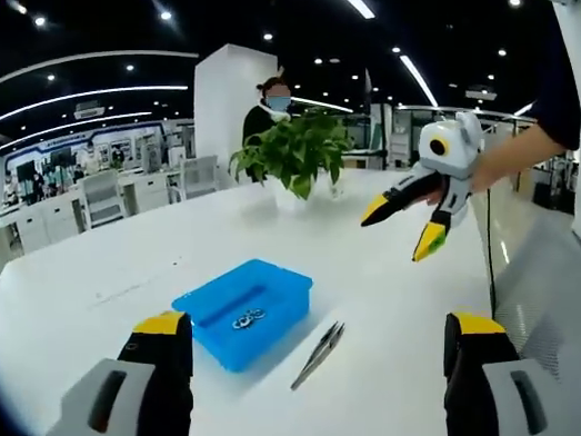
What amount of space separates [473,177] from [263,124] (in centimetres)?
151.0

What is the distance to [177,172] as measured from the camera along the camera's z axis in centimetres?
254.6

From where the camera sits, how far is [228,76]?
9.325 ft

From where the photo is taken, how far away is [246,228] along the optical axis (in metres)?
0.680

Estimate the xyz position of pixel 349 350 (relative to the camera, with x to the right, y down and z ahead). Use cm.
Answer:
(6.8, 16.4, 24.9)

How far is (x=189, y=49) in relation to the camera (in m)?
2.897

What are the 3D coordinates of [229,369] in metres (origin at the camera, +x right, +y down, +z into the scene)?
(-0.075, 0.174, 0.223)

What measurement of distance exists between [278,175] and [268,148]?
10.6 cm

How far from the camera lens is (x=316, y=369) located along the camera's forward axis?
22.7 cm

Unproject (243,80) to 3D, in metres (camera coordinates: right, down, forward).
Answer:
(-0.750, -2.033, 3.042)

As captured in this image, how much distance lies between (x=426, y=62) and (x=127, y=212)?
17.740 ft

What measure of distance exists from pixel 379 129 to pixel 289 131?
1.448m

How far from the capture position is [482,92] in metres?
3.536

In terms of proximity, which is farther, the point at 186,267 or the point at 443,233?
the point at 186,267

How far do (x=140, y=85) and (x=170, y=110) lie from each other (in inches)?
57.89

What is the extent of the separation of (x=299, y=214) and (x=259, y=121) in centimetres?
105.6

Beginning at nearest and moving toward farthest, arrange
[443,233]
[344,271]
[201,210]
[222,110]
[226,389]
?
[226,389] < [443,233] < [344,271] < [201,210] < [222,110]

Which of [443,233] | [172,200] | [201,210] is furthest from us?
[172,200]

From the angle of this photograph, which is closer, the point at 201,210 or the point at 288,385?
the point at 288,385

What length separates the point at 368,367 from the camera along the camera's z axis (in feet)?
0.719

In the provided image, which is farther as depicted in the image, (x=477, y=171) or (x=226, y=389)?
(x=477, y=171)

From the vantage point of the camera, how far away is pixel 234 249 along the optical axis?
0.544m

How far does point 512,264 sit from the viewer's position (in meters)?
0.263
